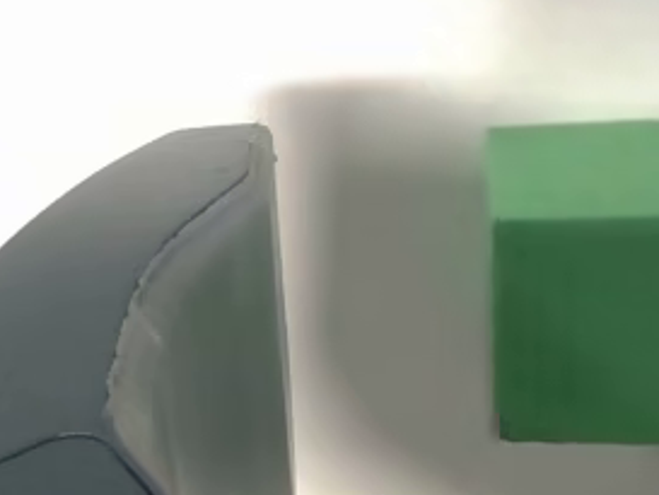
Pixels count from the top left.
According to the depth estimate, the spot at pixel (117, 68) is 177 mm from the camera.
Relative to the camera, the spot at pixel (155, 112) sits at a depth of 180 mm.
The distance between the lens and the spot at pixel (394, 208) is 184 mm.
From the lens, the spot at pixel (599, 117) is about 170 mm away.
